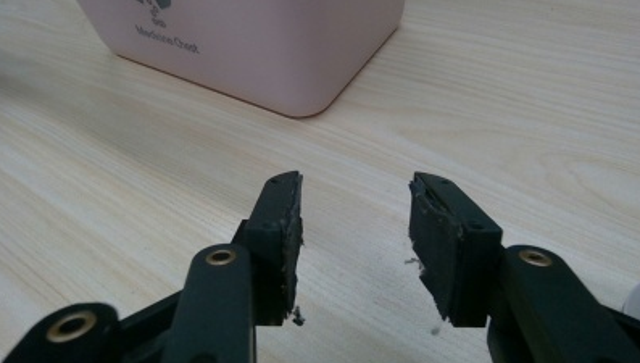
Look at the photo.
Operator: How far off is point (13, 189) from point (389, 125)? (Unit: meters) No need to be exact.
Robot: 0.22 m
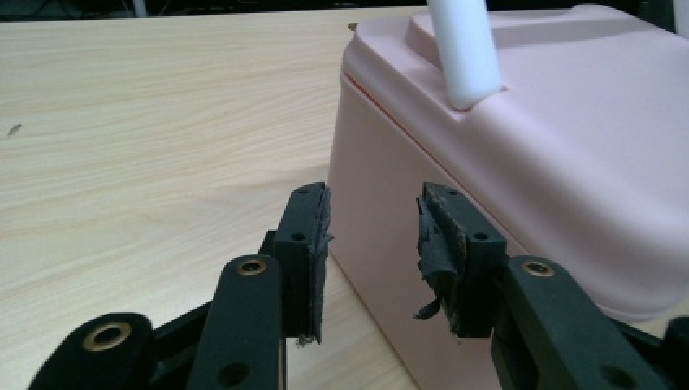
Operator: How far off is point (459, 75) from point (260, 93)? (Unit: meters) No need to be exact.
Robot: 0.30 m
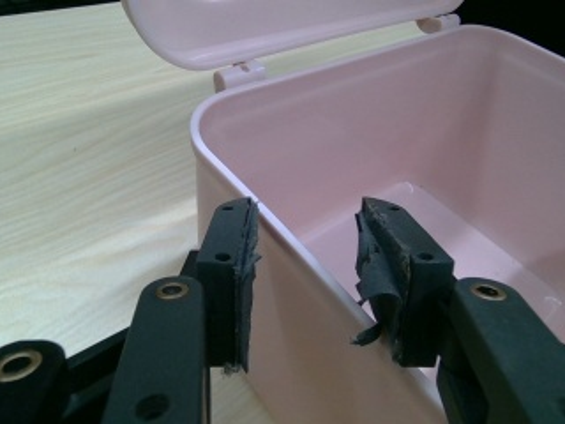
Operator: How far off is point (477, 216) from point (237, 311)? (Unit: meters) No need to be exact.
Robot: 0.26 m
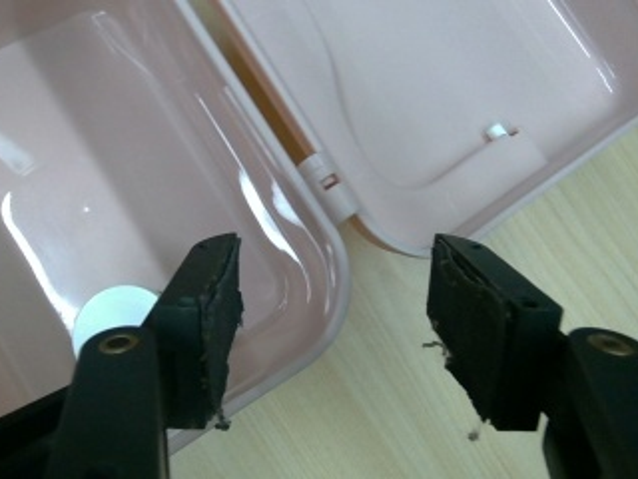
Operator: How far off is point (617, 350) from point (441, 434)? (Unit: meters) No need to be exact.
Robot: 0.20 m
